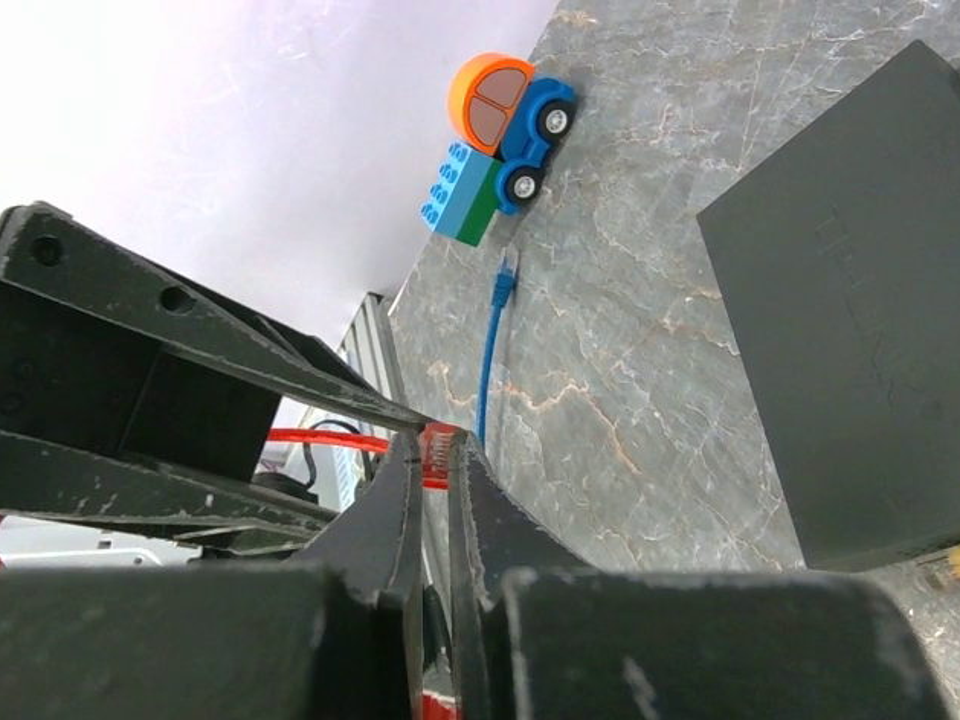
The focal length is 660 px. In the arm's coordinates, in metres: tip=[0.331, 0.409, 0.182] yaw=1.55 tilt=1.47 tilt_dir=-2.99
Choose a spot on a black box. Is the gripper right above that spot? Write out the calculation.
Black box: pixel (904, 273)
Going straight down, the gripper lands at: (818, 529)
Offset right in the image ≈ 0.052 m
Offset up in the image ≈ 0.072 m
Image right, in the arm's axes = (cos(yaw), sin(yaw)) = (cos(1.55), sin(1.55)) = (0.021, 1.000)
Image up, in the arm's axes = (-sin(yaw), cos(yaw)) = (-1.000, 0.021)
Move = offset right × image right + offset up × image up = 0.052 × (0.021, 1.000) + 0.072 × (-1.000, 0.021) = (-0.071, 0.054) m
Target = tip + move = (0.331, 0.409) + (-0.071, 0.054) = (0.260, 0.463) m
Distance to move = √((-0.071)² + 0.054²) = 0.089 m
Lined up (within 0.02 m)? 0.089 ≥ 0.02, so no
